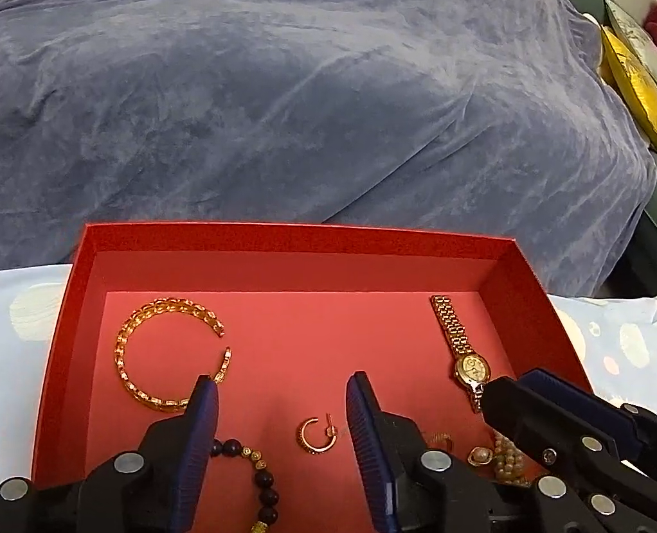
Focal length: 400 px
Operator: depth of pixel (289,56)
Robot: Approximately 53.3 centimetres.
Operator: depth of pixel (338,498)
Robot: Approximately 15.2 centimetres.
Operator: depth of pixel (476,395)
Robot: Approximately 19.8 centimetres.
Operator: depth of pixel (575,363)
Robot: Approximately 17.5 centimetres.
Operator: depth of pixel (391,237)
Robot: Approximately 20.6 centimetres.
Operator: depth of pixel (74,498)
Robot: Approximately 6.1 centimetres.
